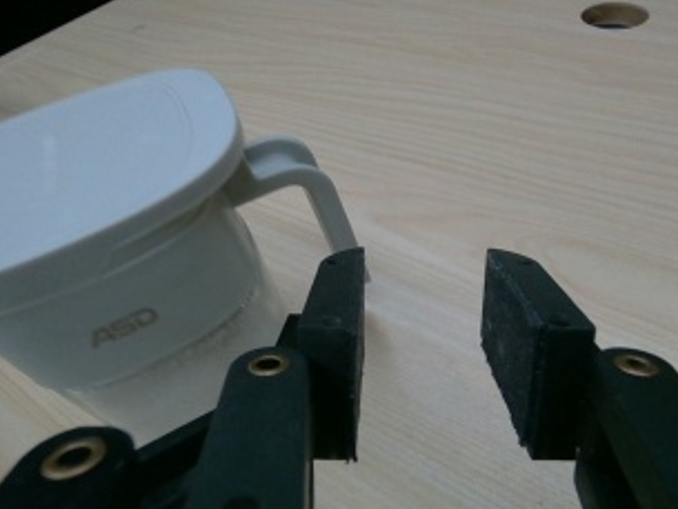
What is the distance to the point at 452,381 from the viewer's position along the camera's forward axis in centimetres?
18.8

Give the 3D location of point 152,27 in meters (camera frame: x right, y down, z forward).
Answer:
(-0.190, -0.233, 0.513)

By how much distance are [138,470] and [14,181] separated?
10.0 centimetres

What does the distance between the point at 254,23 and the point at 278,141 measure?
14.57 inches

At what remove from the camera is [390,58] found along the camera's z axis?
0.375 m

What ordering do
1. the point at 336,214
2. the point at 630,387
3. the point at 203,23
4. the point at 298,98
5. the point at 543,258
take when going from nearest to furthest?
the point at 630,387
the point at 336,214
the point at 543,258
the point at 298,98
the point at 203,23

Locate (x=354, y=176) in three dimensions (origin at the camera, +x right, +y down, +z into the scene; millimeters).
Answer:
(10, -46, 286)

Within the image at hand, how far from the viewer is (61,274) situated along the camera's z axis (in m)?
0.112

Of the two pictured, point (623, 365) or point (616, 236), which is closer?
point (623, 365)

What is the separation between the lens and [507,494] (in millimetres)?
157

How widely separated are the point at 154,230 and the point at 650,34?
1.232ft

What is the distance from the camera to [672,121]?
0.865ft

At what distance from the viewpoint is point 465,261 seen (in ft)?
0.744

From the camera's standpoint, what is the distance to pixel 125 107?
0.147 m

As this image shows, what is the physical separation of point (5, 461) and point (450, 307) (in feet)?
0.641

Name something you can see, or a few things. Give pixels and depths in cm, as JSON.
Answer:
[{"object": "container", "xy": [78, 225], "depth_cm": 11.2}]

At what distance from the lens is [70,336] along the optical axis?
0.124 meters

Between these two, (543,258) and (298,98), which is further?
(298,98)
